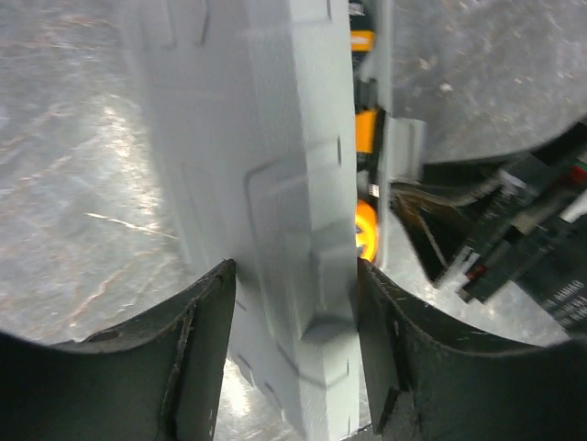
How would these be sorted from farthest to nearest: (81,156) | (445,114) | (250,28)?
(445,114), (81,156), (250,28)

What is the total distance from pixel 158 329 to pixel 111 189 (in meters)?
0.171

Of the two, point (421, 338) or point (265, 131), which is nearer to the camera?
point (421, 338)

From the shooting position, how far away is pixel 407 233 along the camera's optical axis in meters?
0.246

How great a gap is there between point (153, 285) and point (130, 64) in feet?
0.476

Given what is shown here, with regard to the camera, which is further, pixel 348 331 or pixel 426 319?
pixel 348 331

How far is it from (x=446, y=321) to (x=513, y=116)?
0.264 m

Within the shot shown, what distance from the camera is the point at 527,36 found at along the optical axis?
0.844 feet

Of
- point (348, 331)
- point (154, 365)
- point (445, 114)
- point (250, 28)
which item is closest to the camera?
point (154, 365)

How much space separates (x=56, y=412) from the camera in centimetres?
4.4

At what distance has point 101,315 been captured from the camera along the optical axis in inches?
10.01

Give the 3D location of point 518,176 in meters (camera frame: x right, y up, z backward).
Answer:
(0.090, 0.018, -0.147)

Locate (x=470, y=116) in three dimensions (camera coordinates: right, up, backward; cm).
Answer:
(13.1, 8.0, -27.2)

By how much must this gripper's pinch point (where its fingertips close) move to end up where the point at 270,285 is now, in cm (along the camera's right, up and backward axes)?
(-0.8, -0.3, 1.8)

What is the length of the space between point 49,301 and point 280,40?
24.1cm

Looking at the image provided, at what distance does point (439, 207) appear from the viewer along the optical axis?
208mm

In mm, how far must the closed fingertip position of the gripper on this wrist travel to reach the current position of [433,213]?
110

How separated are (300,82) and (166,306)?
69 mm

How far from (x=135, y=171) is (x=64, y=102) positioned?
51 mm

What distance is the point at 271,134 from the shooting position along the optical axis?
0.104 meters

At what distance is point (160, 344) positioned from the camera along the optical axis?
0.225ft

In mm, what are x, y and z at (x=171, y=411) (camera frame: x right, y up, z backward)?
(-27, -39, -74)

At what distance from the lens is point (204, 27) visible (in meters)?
0.115

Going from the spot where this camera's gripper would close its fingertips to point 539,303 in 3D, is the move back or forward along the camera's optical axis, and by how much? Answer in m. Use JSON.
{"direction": "forward", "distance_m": 0.029}

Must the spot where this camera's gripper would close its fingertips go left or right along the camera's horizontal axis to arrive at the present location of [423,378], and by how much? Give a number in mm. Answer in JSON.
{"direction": "right", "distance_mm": 26}

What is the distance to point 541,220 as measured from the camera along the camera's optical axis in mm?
145
